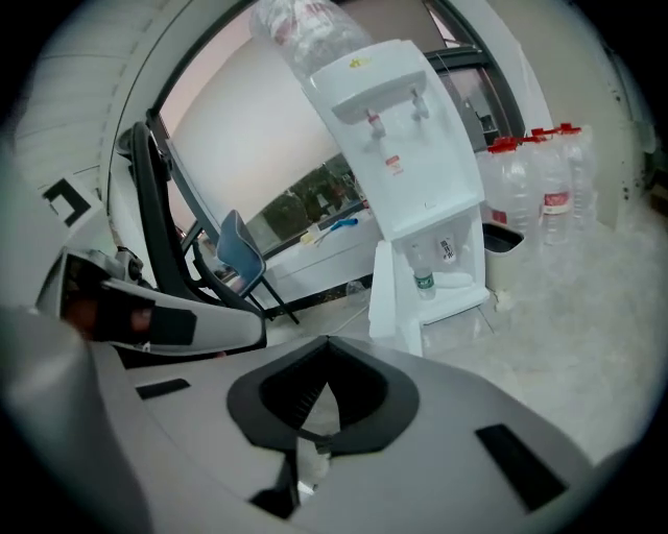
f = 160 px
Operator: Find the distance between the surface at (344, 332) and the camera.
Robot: 72.7 centimetres
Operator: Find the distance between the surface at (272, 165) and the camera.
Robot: 97.4 centimetres
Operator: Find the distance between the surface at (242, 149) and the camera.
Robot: 92.1 centimetres
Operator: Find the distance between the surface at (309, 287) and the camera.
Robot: 99.2 centimetres
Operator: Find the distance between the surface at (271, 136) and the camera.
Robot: 86.1 centimetres
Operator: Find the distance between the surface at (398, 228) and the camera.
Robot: 37.9 centimetres
